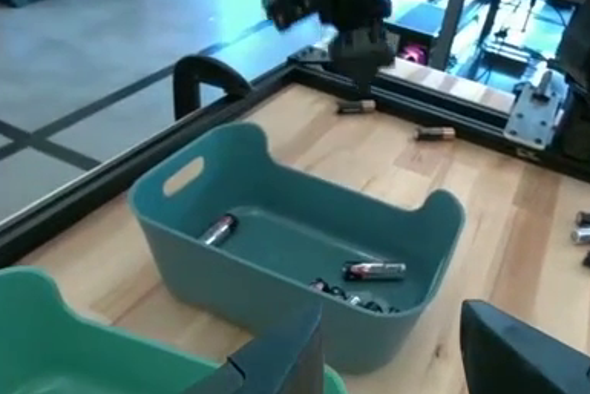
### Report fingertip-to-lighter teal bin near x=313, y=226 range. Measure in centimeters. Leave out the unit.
31.8

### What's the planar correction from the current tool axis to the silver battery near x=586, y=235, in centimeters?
right: 21.3, then down: 10.2

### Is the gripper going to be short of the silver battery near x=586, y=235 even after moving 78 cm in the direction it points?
no

